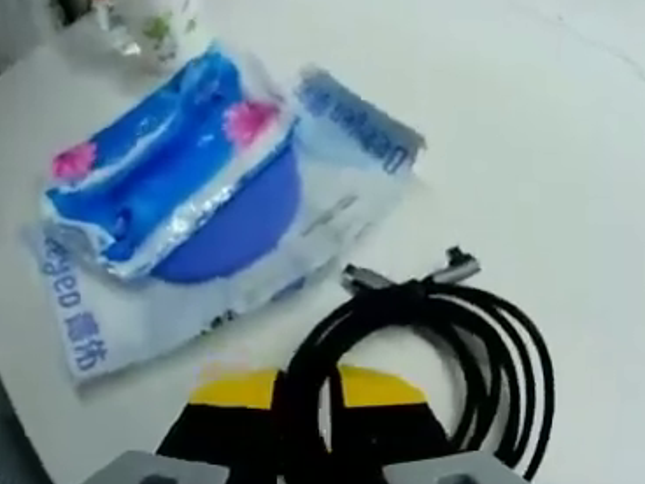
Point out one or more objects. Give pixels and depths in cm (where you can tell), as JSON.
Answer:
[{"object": "flat bag", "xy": [365, 142], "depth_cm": 19.6}, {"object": "black coiled cable", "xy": [435, 362]}]

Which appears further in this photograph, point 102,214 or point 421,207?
point 421,207

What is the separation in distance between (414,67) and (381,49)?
0.112 ft

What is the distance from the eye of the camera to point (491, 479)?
0.170ft

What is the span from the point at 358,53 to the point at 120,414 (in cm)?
28.7

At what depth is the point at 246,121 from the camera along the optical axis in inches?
7.75

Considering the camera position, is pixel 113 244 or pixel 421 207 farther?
pixel 421 207

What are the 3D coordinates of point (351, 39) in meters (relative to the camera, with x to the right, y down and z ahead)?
(0.026, -0.166, 0.275)

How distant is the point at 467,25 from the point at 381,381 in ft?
1.095

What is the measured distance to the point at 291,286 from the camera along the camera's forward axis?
16.4 cm

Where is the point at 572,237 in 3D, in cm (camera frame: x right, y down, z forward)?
(14.2, 0.1, 17.7)

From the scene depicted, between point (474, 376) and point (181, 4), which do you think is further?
point (181, 4)

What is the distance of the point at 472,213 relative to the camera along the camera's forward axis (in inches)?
7.37

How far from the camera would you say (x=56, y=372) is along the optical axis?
0.146 m

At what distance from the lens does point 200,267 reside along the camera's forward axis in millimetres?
167

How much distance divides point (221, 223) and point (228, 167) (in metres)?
0.031

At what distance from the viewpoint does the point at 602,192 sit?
0.191 m

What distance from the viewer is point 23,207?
0.653 feet
